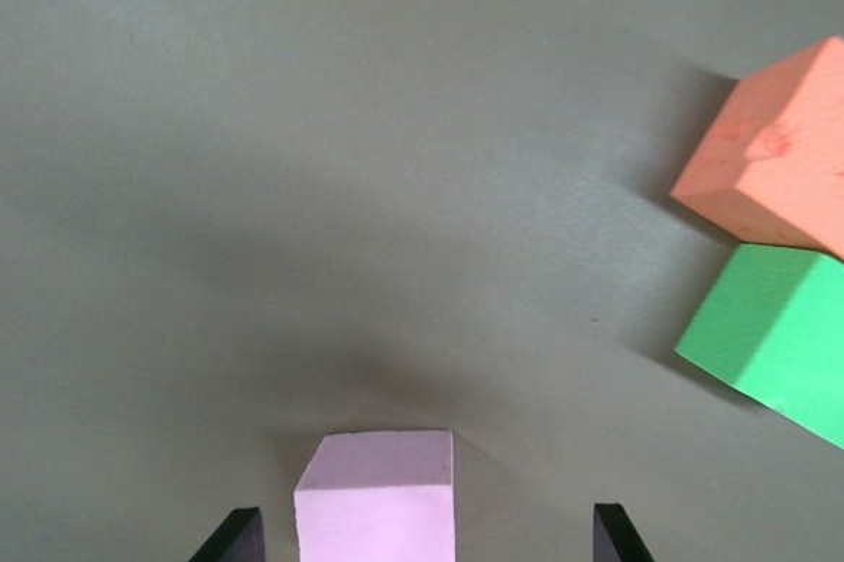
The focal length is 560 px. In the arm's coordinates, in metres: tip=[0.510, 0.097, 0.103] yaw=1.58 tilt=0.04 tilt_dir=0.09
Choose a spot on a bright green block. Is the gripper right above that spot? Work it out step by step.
Bright green block: at (791, 328)
Spot straight below the gripper: (440, 404)
Error right in the image: about 0.134 m
Error up in the image: about 0.045 m
Image right, in the arm's axes = (cos(yaw), sin(yaw)) = (cos(1.58), sin(1.58)) = (-0.009, 1.000)
Image up, in the arm's axes = (-sin(yaw), cos(yaw)) = (-1.000, -0.009)
Move = error right * image right + error up * image up = 0.134 * (-0.009, 1.000) + 0.045 * (-1.000, -0.009) = (-0.046, 0.134) m
Target = tip + move = (0.510, 0.097) + (-0.046, 0.134) = (0.464, 0.231) m
Length of the move = sqrt((-0.046)^2 + 0.134^2) = 0.142 m
Lined up (within 0.02 m)? 0.142 >= 0.02, so no
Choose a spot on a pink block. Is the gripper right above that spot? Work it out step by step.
Pink block: at (373, 491)
Spot straight below the gripper: (440, 404)
Error right in the image: about -0.024 m
Error up in the image: about -0.016 m
Image right, in the arm's axes = (cos(yaw), sin(yaw)) = (cos(1.58), sin(1.58)) = (-0.009, 1.000)
Image up, in the arm's axes = (-sin(yaw), cos(yaw)) = (-1.000, -0.009)
Move = error right * image right + error up * image up = -0.024 * (-0.009, 1.000) + (-0.016) * (-1.000, -0.009) = (0.016, -0.024) m
Target = tip + move = (0.510, 0.097) + (0.016, -0.024) = (0.526, 0.073) m
Length of the move = sqrt(0.016^2 + (-0.024)^2) = 0.029 m
Lined up (within 0.02 m)? 0.029 >= 0.02, so no
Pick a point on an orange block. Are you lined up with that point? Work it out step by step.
Orange block: at (811, 158)
Spot straight below the gripper: (440, 404)
Error right in the image: about 0.136 m
Error up in the image: about 0.107 m
Image right, in the arm's axes = (cos(yaw), sin(yaw)) = (cos(1.58), sin(1.58)) = (-0.009, 1.000)
Image up, in the arm's axes = (-sin(yaw), cos(yaw)) = (-1.000, -0.009)
Move = error right * image right + error up * image up = 0.136 * (-0.009, 1.000) + 0.107 * (-1.000, -0.009) = (-0.108, 0.135) m
Target = tip + move = (0.510, 0.097) + (-0.108, 0.135) = (0.402, 0.232) m
Length of the move = sqrt((-0.108)^2 + 0.135^2) = 0.173 m
Lined up (within 0.02 m)? 0.173 >= 0.02, so no
